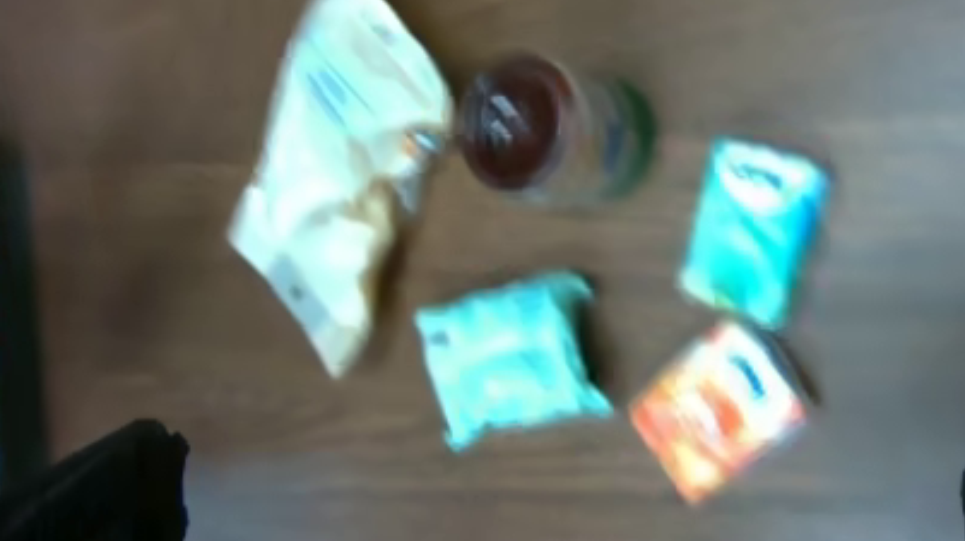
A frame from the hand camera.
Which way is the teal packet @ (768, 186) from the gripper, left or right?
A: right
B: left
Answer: A: right
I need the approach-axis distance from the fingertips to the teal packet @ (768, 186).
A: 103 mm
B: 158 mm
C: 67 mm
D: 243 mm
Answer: D: 243 mm
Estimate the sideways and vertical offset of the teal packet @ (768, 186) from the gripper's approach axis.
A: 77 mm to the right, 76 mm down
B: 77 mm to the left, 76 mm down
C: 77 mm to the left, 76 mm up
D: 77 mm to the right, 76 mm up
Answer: A: 77 mm to the right, 76 mm down
